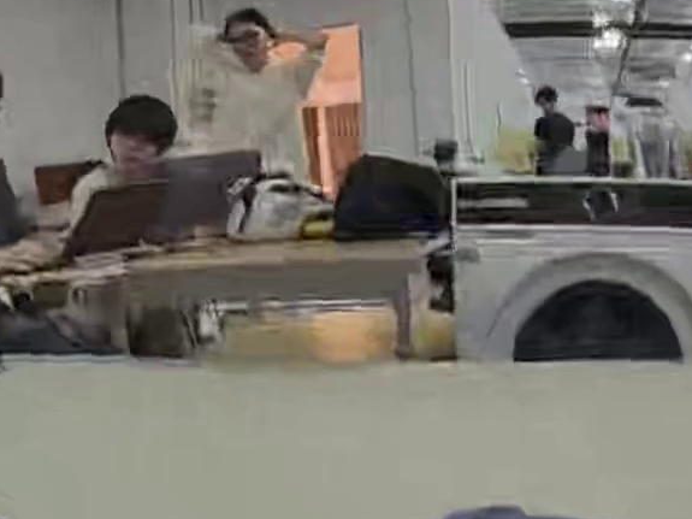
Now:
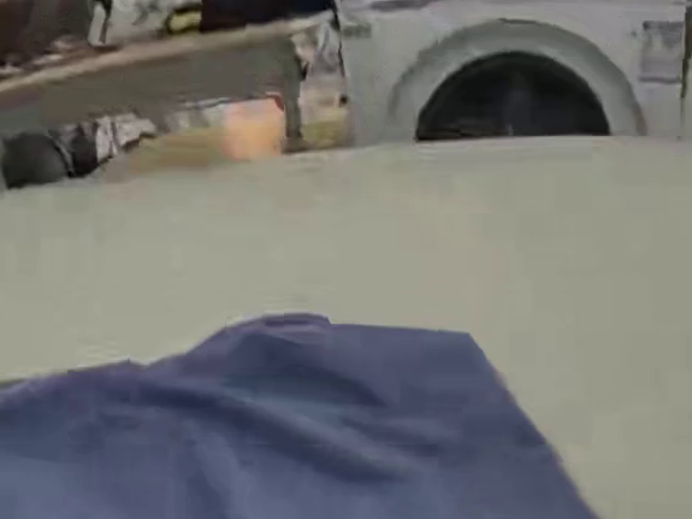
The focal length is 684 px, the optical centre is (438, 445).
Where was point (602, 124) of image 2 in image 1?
[674, 345]
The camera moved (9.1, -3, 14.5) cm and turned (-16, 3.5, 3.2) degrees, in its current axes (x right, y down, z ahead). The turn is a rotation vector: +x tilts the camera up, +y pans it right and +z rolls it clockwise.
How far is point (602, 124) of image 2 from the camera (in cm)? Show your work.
In image 1: (674, 345)
Lens distortion: too large to triangulate
Depth by eye ≈ 109.1 cm
